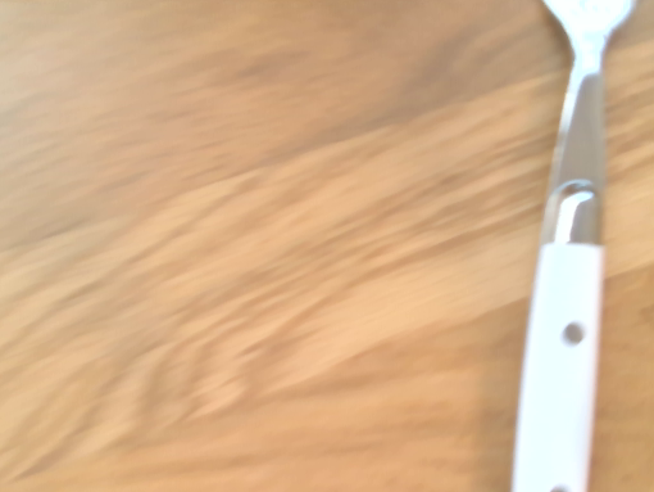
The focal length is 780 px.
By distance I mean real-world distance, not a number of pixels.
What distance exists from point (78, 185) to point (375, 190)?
0.228ft

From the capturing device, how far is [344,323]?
184 mm

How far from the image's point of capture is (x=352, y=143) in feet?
0.61

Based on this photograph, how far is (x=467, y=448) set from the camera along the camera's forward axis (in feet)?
0.60

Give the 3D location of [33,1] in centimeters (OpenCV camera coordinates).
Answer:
(-6.9, -5.7, 18.3)

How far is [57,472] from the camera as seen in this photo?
0.577ft

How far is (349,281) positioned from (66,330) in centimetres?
6.6

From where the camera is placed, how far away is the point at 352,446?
0.592 ft

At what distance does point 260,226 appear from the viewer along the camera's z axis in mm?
184

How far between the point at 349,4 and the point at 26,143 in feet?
0.27

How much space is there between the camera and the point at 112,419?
0.18m

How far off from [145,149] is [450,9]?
0.08 m

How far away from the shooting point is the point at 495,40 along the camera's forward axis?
19.0 centimetres

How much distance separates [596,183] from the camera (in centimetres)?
18.4

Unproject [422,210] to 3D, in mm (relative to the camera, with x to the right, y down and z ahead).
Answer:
(23, -9, 187)

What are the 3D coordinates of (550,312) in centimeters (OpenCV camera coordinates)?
(5.0, 1.5, 17.6)

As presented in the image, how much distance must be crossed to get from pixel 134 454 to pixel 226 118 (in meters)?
0.08

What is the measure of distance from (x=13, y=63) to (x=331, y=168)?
0.256ft
